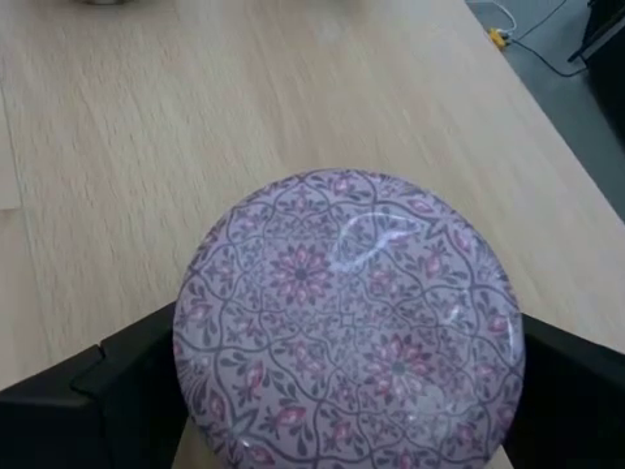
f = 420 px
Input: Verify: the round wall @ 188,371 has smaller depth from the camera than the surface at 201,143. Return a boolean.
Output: true
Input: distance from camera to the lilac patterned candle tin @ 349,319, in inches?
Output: 3.0 in
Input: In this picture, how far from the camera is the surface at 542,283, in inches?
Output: 5.3 in
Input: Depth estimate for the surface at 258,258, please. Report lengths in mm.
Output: 79 mm
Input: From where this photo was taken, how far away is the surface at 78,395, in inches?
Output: 2.2 in
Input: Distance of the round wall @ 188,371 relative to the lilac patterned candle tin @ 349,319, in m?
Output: 0.031 m
